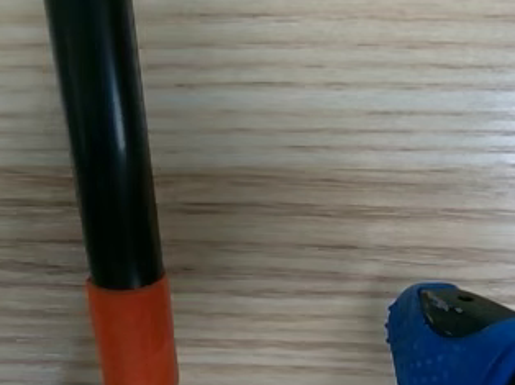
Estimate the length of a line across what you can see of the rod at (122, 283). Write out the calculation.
Physical size ≈ 1.1 cm
Opposite edges: (89, 288), (162, 279)
Apparent size = √((162 - 89)² + (288 - 279)²) = 74 px
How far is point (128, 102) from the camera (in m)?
0.09
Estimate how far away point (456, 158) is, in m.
0.12
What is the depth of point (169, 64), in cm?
10.7
